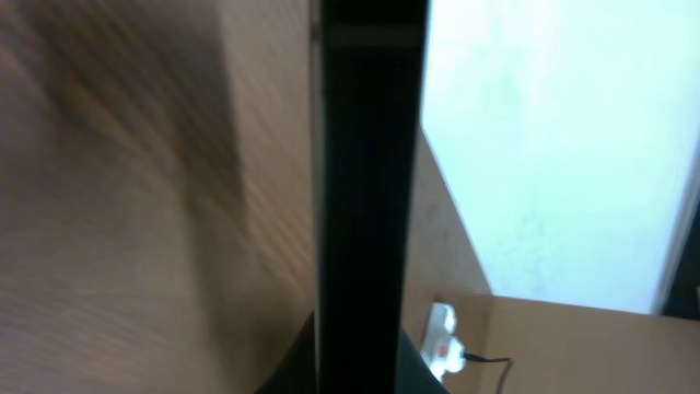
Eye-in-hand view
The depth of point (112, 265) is 8.3in.
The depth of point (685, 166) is 19.6in.
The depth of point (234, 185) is 11.2in.
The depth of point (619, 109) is 17.9in.
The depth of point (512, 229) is 29.1in.
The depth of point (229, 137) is 11.0in.
